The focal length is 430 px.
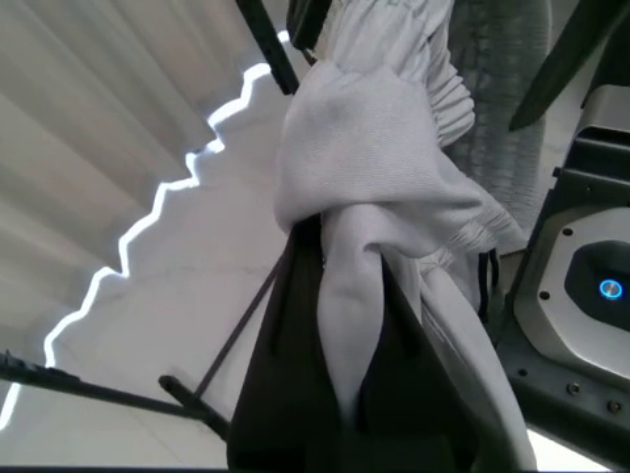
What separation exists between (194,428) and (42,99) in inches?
39.08

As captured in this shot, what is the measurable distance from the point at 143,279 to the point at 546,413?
131.6cm

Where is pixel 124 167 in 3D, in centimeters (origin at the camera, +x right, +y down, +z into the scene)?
(-65.1, -23.5, 140.3)

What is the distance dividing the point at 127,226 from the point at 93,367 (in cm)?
49.7

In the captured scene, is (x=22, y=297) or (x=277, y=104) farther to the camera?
(x=277, y=104)

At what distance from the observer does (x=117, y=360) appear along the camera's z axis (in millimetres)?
1281

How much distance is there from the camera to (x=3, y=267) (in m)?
1.193

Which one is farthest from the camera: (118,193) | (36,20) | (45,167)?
(118,193)

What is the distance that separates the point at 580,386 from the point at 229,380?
3.139 ft

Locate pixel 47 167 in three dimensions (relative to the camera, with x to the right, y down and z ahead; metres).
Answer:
(-0.795, -0.205, 1.206)

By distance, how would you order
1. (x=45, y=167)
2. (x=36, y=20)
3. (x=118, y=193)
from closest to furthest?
(x=36, y=20)
(x=45, y=167)
(x=118, y=193)

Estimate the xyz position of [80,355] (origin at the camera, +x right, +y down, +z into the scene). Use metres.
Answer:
(-0.769, 0.390, 1.336)

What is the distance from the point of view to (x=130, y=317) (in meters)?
1.346

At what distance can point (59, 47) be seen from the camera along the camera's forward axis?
3.651ft

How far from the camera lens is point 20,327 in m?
1.306

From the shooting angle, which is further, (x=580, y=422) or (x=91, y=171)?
(x=91, y=171)

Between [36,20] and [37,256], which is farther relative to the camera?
[37,256]

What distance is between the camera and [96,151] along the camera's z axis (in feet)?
4.273

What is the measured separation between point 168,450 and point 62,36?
1152 mm

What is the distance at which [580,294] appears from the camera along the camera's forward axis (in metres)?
0.347

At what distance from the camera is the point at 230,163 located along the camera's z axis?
1.541m

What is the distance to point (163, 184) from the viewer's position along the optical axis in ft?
5.079

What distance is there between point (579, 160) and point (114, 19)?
4.234 feet
